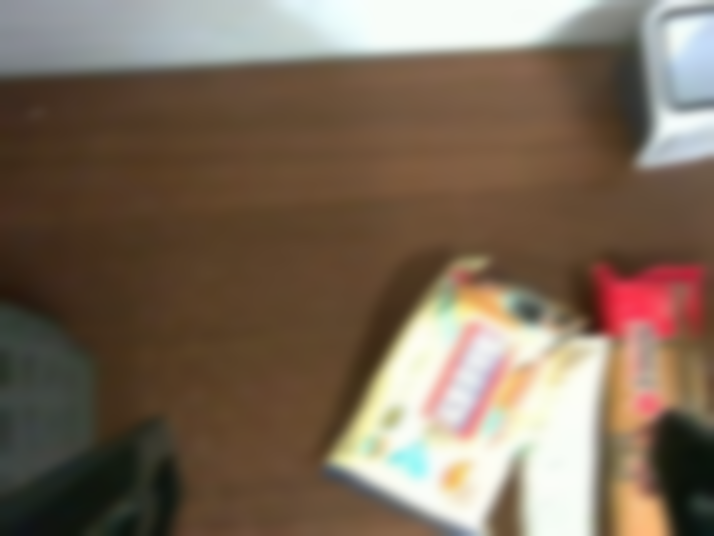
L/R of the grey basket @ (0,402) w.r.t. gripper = left
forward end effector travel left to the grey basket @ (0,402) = 0.147m
